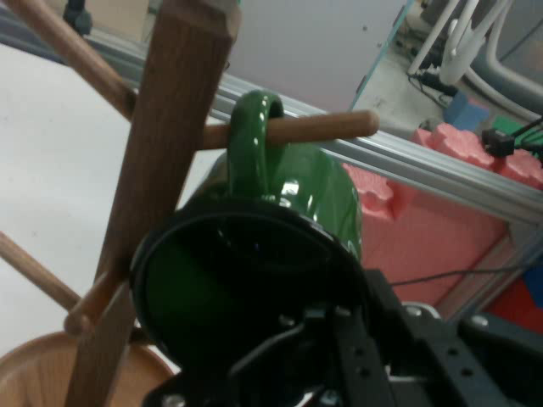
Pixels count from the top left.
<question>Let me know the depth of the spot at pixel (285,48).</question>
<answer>Approximately 1.104 m</answer>
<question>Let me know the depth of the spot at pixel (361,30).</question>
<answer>Approximately 1.080 m</answer>
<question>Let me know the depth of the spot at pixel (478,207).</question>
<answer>Approximately 1.070 m</answer>
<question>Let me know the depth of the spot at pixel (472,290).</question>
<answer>Approximately 1.264 m</answer>
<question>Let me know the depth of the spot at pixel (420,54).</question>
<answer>Approximately 2.833 m</answer>
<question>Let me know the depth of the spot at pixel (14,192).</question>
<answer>Approximately 0.506 m</answer>
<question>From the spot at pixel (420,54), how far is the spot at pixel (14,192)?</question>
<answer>Approximately 2.682 m</answer>
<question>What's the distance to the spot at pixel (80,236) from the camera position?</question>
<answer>Approximately 0.494 m</answer>
